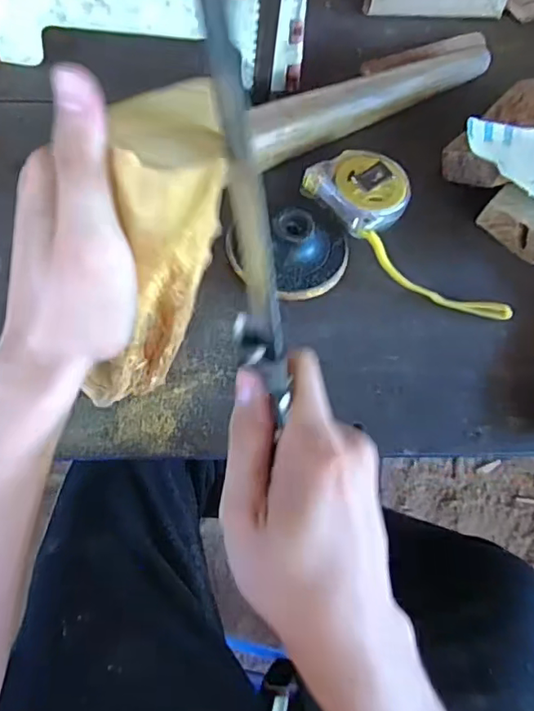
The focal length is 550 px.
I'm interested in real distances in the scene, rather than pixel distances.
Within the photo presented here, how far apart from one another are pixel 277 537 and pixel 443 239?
1.020ft

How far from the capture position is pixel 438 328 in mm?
419

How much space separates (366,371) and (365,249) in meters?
0.098

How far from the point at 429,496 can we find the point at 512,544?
0.543 feet

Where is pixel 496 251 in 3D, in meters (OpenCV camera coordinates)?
(0.179, -0.084, 0.455)

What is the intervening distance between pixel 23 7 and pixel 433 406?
45.9 cm

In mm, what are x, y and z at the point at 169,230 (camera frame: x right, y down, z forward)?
(-39, -49, 208)

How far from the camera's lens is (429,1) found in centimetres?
54.9

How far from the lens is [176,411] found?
362 mm

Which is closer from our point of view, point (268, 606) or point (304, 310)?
point (268, 606)

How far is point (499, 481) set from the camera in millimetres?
1180

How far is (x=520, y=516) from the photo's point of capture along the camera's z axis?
114.9 cm

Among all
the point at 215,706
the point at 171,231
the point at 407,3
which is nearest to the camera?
the point at 171,231

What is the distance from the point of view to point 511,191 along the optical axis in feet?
1.431

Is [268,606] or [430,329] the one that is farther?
[430,329]

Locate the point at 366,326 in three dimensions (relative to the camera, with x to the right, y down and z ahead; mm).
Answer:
(70, -23, 412)

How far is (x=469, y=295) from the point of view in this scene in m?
0.429

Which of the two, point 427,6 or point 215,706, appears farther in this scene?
point 427,6

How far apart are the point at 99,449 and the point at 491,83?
1.642ft

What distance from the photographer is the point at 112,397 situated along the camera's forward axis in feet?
1.100

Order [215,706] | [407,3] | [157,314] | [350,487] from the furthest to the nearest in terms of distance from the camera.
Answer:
[407,3] → [215,706] → [157,314] → [350,487]

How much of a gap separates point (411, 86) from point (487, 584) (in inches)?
20.22

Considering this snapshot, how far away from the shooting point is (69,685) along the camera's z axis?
44.9cm
